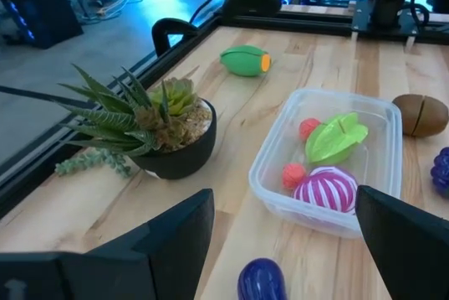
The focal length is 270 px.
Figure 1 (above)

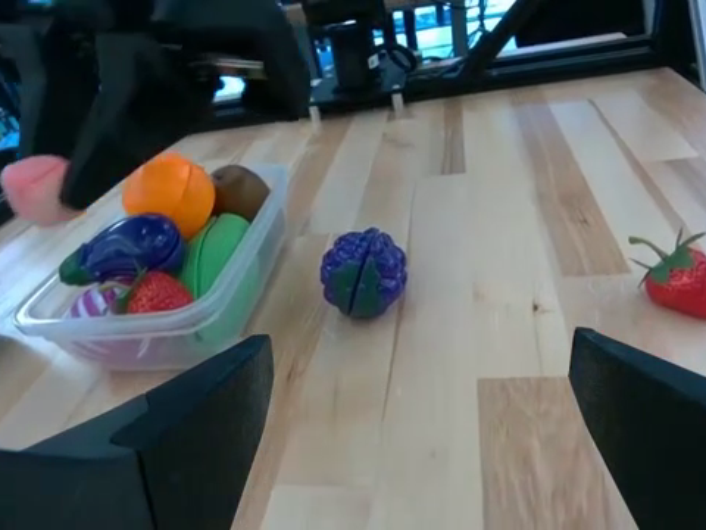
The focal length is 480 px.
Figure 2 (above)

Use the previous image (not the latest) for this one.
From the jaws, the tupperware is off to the right as seen in the photo.
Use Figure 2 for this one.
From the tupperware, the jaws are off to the right as seen in the photo.
